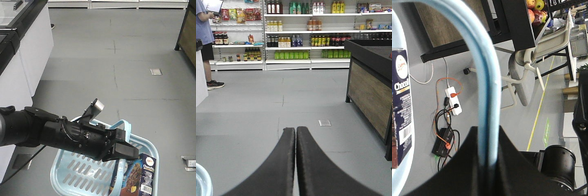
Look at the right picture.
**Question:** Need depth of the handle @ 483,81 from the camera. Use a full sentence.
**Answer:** The camera sees the handle @ 483,81 at a depth of 3.3 in.

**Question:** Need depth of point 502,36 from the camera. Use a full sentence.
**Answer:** The camera sees point 502,36 at a depth of 39.1 in.

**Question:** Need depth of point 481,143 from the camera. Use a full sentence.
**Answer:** The camera sees point 481,143 at a depth of 3.6 in.

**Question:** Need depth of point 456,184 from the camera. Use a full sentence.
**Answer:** The camera sees point 456,184 at a depth of 2.5 in.

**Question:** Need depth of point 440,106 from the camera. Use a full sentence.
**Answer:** The camera sees point 440,106 at a depth of 58.2 in.

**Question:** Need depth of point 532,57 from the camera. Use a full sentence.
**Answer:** The camera sees point 532,57 at a depth of 63.2 in.

